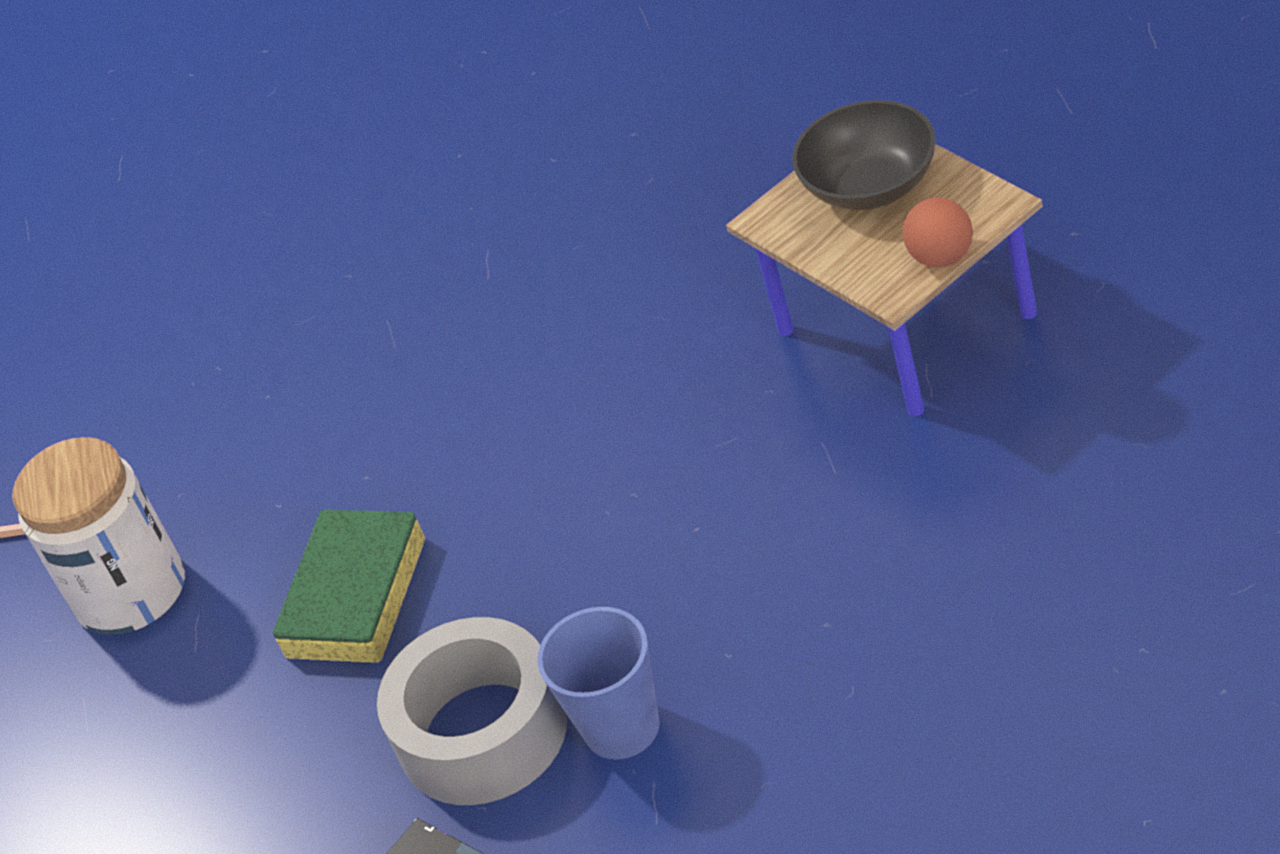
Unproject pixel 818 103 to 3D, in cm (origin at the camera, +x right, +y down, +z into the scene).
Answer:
(13.5, -24.5, 205.6)

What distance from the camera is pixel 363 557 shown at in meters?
1.806

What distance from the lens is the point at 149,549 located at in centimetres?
181.3

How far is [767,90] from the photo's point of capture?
6.826ft

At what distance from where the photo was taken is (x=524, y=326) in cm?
196.3

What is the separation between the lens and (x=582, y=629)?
5.468 feet

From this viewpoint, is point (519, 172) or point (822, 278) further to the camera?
point (519, 172)

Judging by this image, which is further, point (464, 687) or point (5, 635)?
point (5, 635)

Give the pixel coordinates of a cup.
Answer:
(598, 665)

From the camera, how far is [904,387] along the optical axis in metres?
1.797

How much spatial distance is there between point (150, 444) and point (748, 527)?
1.541 ft

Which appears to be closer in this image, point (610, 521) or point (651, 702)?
point (651, 702)

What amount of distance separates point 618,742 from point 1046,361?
0.405m

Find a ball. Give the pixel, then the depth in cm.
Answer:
(937, 232), 172.1 cm

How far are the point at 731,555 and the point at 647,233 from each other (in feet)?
1.079

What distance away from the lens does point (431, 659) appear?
1.710 m

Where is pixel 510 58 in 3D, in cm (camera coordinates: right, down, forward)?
(-10.4, -29.7, 218.2)

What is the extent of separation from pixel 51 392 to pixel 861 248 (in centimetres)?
64.5

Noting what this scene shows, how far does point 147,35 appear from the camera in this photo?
2.320m
